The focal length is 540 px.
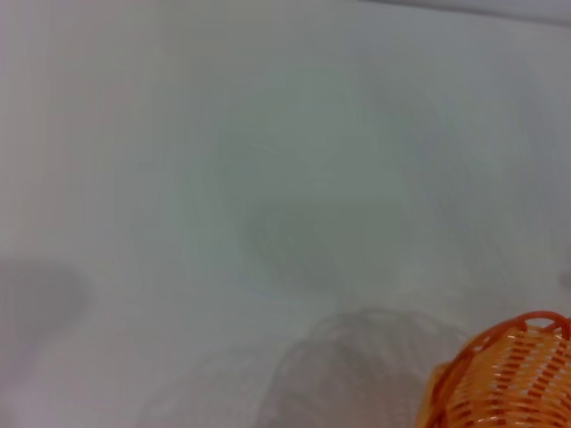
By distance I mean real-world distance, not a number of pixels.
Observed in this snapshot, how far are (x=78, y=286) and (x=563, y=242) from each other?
318mm

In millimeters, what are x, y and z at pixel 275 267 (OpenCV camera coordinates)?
(-2, 24, 254)

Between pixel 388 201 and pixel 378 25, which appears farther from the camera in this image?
pixel 378 25

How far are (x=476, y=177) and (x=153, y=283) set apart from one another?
232 millimetres

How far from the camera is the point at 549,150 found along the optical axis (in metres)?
0.416

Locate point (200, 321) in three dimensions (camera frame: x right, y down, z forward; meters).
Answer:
(-0.033, 0.044, 0.226)

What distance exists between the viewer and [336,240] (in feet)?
0.916

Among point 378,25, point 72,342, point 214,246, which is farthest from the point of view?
point 378,25

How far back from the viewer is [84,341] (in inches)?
7.93

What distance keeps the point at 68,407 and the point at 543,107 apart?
40.9 centimetres

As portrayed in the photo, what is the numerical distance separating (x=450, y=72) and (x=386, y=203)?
5.68 inches

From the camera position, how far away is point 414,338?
27.7 centimetres

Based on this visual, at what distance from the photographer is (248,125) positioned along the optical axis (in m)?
0.283

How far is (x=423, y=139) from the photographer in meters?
0.348

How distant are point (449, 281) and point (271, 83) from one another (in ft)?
0.489

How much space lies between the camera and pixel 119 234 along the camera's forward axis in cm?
22.5

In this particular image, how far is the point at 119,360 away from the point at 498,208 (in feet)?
0.851

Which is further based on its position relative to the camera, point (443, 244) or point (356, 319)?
point (443, 244)

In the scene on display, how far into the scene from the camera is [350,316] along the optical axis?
0.864ft

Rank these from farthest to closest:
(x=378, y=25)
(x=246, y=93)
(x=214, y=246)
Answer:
(x=378, y=25), (x=246, y=93), (x=214, y=246)

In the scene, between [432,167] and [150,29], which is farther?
[432,167]

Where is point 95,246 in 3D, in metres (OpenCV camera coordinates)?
(-0.073, 0.012, 0.218)

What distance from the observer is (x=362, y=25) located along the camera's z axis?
0.368 metres
